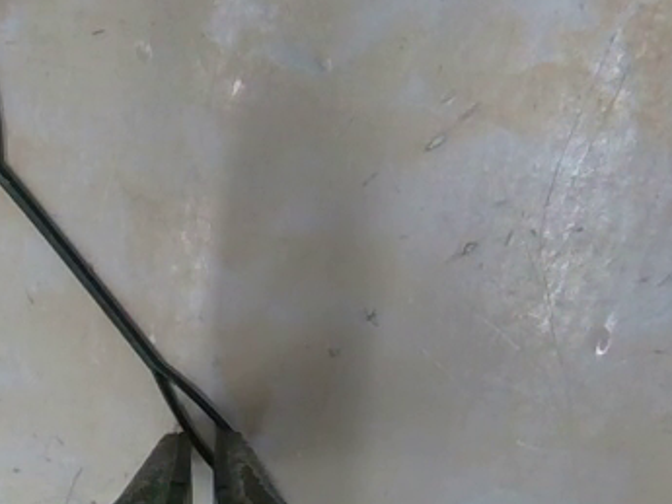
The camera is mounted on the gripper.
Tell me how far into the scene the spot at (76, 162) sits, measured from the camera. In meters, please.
0.133 meters
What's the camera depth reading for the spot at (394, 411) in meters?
0.144 meters
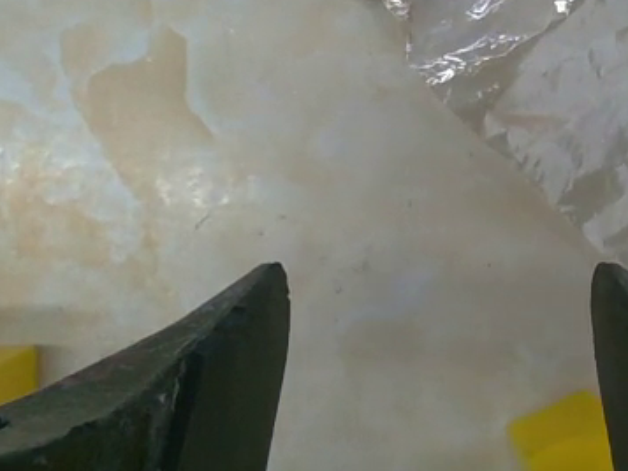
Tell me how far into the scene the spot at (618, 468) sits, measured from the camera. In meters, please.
0.123 meters
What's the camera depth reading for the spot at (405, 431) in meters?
0.203 meters
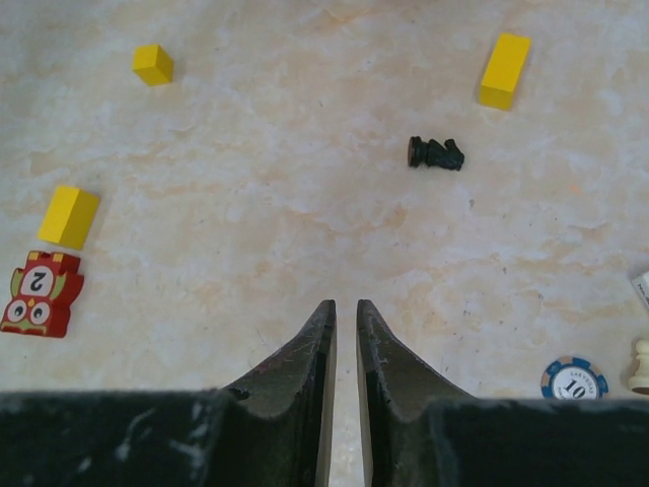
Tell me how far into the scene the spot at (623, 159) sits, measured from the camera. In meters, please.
0.304 meters
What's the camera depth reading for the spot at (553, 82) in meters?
0.335 meters
